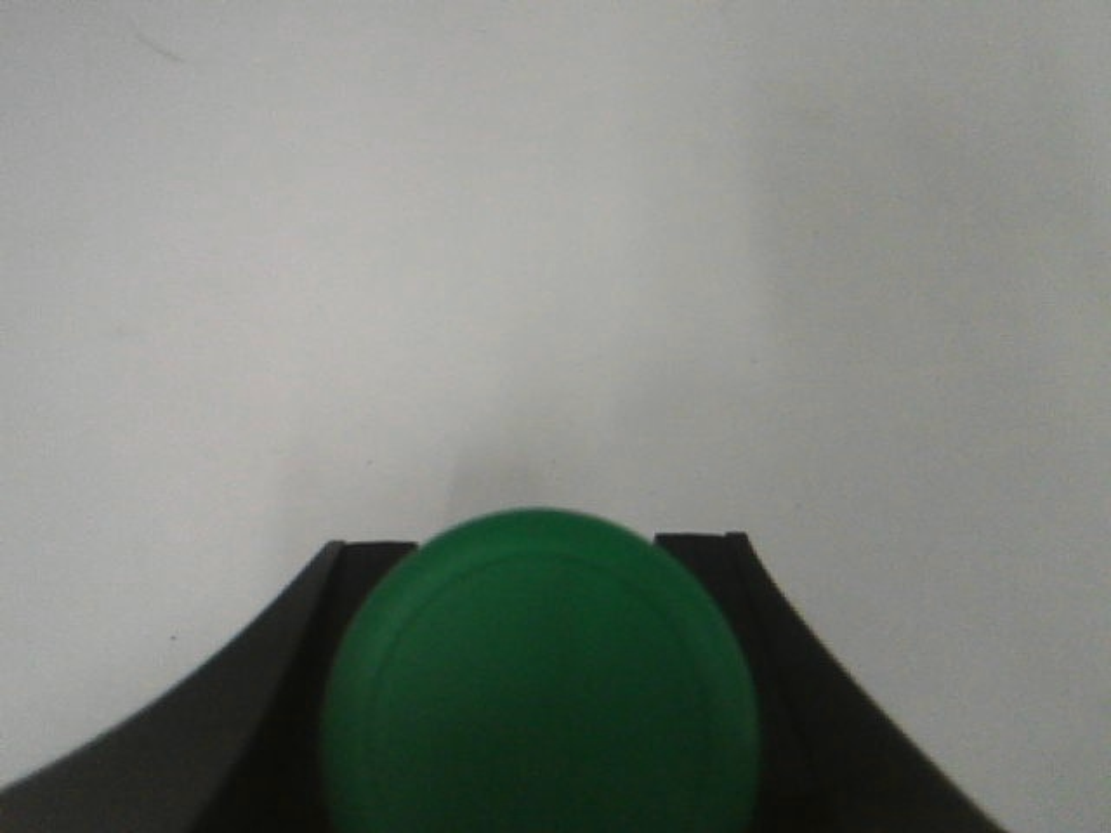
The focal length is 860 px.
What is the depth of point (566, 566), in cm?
8.4
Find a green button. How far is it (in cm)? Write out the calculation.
Location: (542, 677)
Opposite edges: (334, 671), (747, 671)
Apparent size = 747 − 334 = 413 px
Actual size ≈ 3.8 cm
Distance = focal length × actual size / apparent size = 860 × 3.8 / 413 = 7.9 cm
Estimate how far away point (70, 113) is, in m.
0.190
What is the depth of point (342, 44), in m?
0.194
